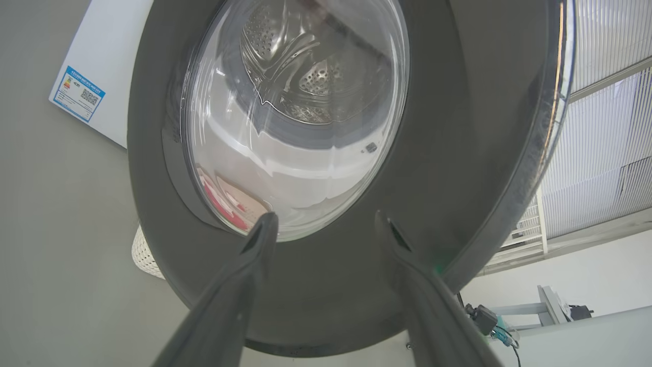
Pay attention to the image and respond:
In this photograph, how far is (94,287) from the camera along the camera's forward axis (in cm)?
44.7

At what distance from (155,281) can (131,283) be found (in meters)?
0.046

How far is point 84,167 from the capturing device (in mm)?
514

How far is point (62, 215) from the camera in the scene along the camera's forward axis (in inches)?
17.75

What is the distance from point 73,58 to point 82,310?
18.02 inches

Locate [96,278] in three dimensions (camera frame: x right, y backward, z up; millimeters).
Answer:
(-442, -454, -196)

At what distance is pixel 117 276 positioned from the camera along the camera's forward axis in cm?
48.5

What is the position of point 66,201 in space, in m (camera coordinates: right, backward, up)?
(-0.512, -0.464, -0.048)

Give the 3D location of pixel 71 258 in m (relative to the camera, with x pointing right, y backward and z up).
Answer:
(-0.475, -0.436, -0.152)

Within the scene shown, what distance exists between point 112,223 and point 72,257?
0.313 ft

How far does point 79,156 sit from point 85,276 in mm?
254

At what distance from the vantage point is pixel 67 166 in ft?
1.604

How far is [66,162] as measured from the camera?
490 mm

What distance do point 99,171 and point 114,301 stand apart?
0.280 m

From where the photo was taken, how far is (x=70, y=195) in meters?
0.473

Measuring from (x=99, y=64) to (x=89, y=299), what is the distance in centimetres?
43.3

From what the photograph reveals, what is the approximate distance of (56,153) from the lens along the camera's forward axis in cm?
48.0

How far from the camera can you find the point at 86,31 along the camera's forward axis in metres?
0.397
